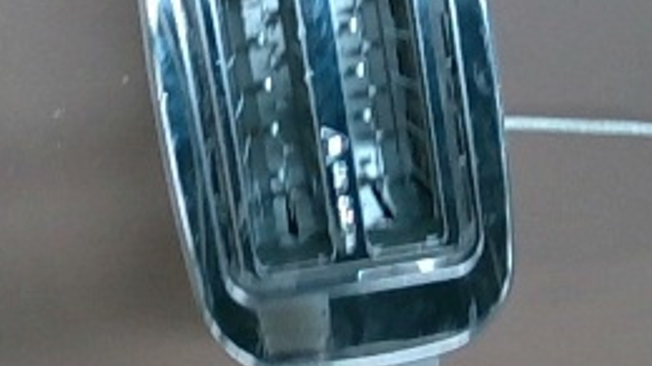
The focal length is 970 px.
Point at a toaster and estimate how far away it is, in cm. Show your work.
Position in the image: (329, 121)
Endpoints: (161, 132), (497, 73)
Apparent span = sqrt((497 - 161)^2 + (132 - 73)^2) = 341 px
Physical span ≈ 15.4 cm
Depth = focal length * physical span / apparent span = 970 * 15.4 / 341 = 43.8 cm
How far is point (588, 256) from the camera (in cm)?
62.9
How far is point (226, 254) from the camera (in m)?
0.448
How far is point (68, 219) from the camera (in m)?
0.623
